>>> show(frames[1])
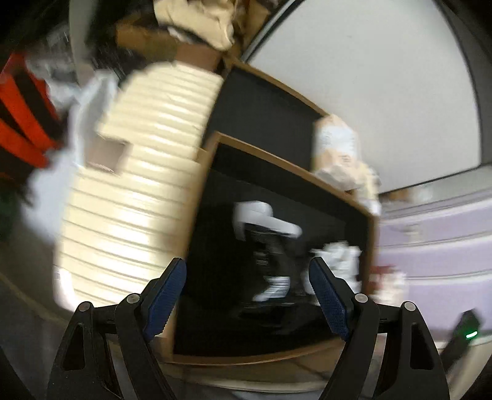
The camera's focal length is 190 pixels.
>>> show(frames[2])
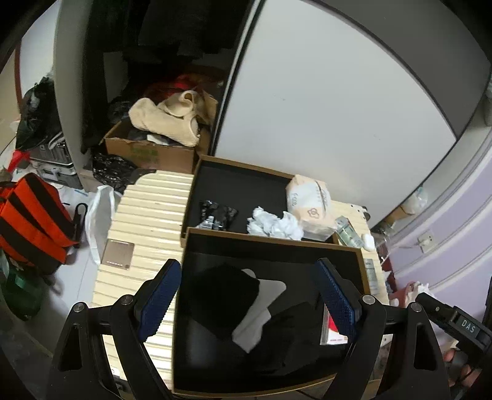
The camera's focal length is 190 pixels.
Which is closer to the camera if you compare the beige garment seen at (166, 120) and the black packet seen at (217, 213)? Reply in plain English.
Measured from the camera, the closer of the beige garment seen at (166, 120) and the black packet seen at (217, 213) is the black packet.
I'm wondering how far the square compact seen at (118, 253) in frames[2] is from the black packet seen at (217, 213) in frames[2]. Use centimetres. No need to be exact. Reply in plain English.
From the black packet seen at (217, 213) in frames[2] to the square compact seen at (118, 253) in frames[2] it is 18cm.
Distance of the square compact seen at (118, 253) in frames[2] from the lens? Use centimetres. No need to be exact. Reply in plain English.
Along the camera's viewing axis, the square compact seen at (118, 253) in frames[2] is 25cm out.
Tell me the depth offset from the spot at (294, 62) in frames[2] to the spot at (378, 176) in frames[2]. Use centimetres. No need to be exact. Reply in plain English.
Relative to the spot at (294, 62) in frames[2], the spot at (378, 176) in frames[2] is further back by 20cm.
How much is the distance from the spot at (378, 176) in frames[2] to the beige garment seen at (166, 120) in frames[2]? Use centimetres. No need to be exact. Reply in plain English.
As the crow flies, the spot at (378, 176) in frames[2] to the beige garment seen at (166, 120) in frames[2] is 64cm.
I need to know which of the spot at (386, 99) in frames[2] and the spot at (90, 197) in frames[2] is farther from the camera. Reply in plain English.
Depth comparison of the spot at (386, 99) in frames[2] and the spot at (90, 197) in frames[2]: the farther is the spot at (90, 197) in frames[2].
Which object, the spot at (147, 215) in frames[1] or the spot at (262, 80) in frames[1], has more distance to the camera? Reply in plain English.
Of the spot at (147, 215) in frames[1] and the spot at (262, 80) in frames[1], the more distant from the viewpoint is the spot at (262, 80) in frames[1].
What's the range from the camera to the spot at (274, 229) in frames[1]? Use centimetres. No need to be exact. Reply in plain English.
The estimated depth of the spot at (274, 229) in frames[1] from the camera is 27cm.
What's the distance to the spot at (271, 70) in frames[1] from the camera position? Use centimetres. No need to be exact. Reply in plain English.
The camera is separated from the spot at (271, 70) in frames[1] by 30cm.
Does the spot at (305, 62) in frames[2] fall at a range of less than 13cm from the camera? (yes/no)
No
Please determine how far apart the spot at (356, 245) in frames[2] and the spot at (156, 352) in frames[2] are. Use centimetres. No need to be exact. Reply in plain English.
The spot at (356, 245) in frames[2] and the spot at (156, 352) in frames[2] are 46cm apart.
